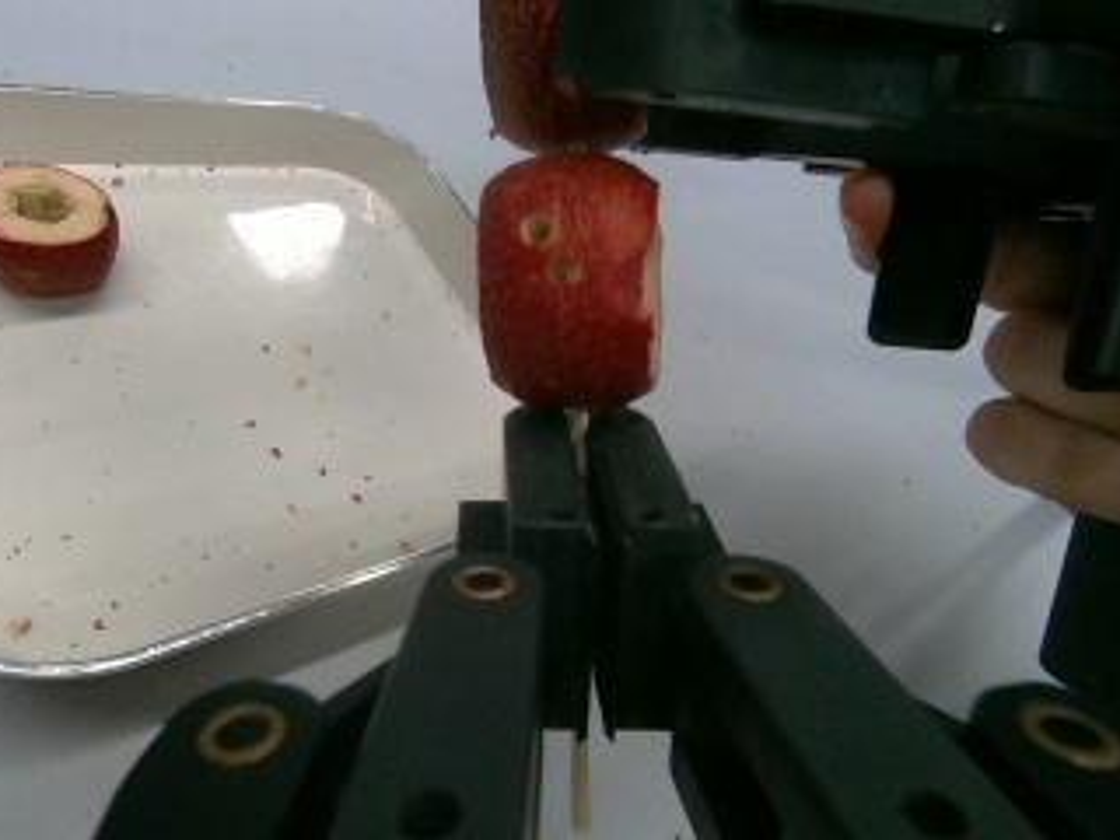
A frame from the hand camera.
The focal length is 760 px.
Query: Length of the fruit chunk at (568, 208), in metres? Format: JSON
Result: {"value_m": 0.028}
Query: Guess how far the fruit chunk at (568, 208) is from the lens. (Unit: metres) Format: JSON
Result: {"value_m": 0.082}
Query: I'm about to grab the fruit chunk at (568, 208). How wide is it, in metres? Format: JSON
Result: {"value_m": 0.020}
Query: Give me the range from the camera to the shallow white tray. (Unit: metres) Format: JSON
Result: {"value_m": 0.152}
